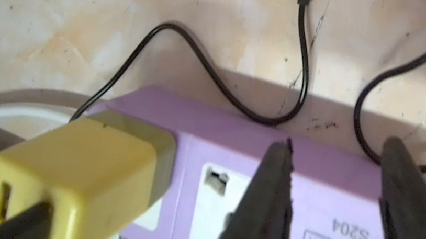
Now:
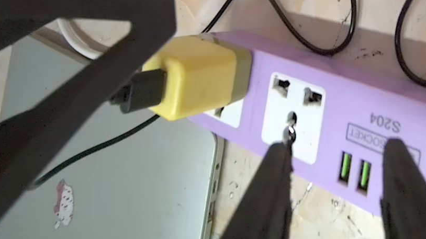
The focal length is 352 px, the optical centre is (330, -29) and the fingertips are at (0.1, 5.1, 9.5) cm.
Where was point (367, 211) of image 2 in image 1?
out of view
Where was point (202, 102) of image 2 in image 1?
[106, 232]
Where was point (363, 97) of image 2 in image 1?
[323, 200]
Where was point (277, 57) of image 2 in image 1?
[210, 144]
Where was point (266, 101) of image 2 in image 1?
[195, 199]
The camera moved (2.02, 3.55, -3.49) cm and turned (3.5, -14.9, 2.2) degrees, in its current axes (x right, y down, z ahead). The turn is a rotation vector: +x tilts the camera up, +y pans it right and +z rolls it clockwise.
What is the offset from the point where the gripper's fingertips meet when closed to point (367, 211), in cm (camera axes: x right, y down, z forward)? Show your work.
Match in image 1: out of view, so can't triangulate
Estimated depth ≈ 15.4 cm
Right of the camera ≈ 1.6 cm
Down from the camera ≈ 9.8 cm
Offset = (right, down, depth) − fingertips = (1.6, 9.8, 15.4) − (0.1, 5.1, 9.5) = (1.5, 4.7, 5.9) cm
Is that point where the fingertips would close? no
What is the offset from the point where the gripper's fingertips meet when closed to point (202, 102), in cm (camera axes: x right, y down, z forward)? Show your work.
Match in image 1: (106, 232)
Lens distortion: small
Corrected for the turn = (106, 232) rotated by (-3.5, 14.9, -2.2) degrees = (221, 240)
Parallax in y = 240 − 102 = 138 px
Pixels from centre = 240 − (-29) = 269 px
Depth = (focal length × move down − pixels from centre × move ahead) / parallax = (352 × 3.55 − 269 × (-3.49)) / 138 = (1249.6 − (-938.81)) / 138 = 2188.41 / 138 = 15.9 cm
Right of the camera ≈ -5.8 cm
Down from the camera ≈ 5.5 cm
Offset = (right, down, depth) − fingertips = (-5.8, 5.5, 15.9) − (0.1, 5.1, 9.5) = (-5.9, 0.4, 6.4) cm
Is that point where the fingertips would close? no
